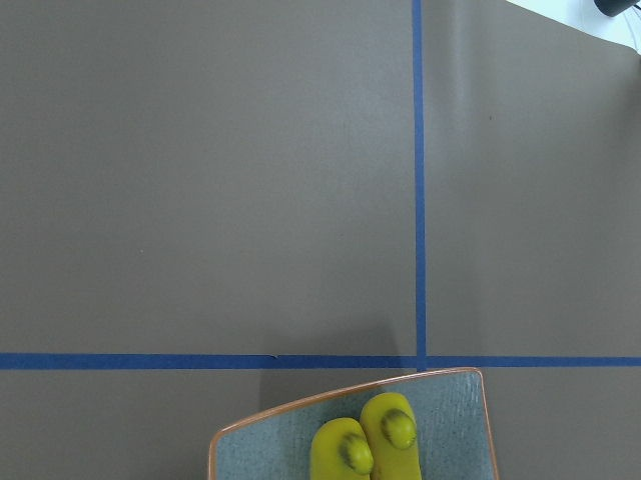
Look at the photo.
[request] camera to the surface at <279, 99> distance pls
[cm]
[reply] 39.2 cm
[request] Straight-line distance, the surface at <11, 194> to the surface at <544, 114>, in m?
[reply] 0.517 m
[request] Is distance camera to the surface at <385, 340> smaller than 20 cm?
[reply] nope
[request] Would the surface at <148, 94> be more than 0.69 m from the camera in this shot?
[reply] nope
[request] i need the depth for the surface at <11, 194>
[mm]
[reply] 301 mm
